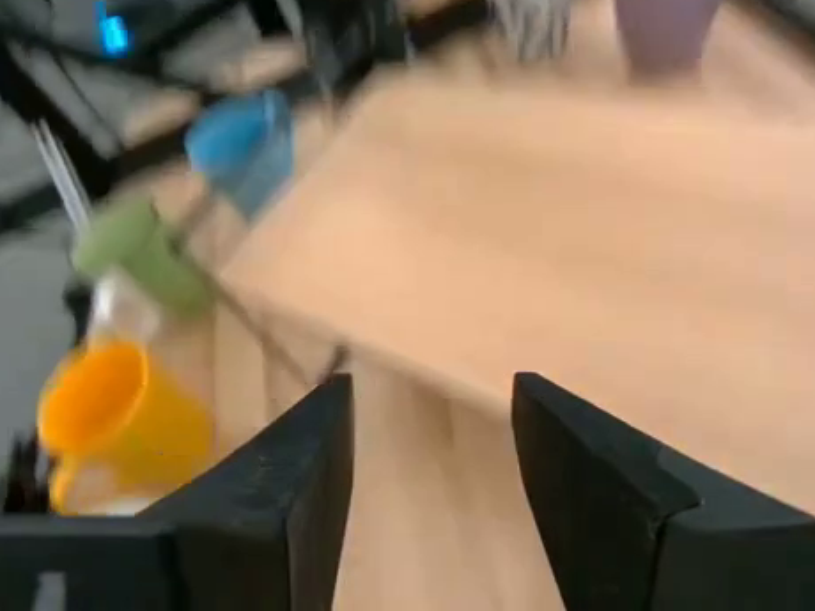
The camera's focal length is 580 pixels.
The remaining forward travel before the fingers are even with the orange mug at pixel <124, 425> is 23 cm.
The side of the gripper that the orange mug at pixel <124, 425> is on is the left.
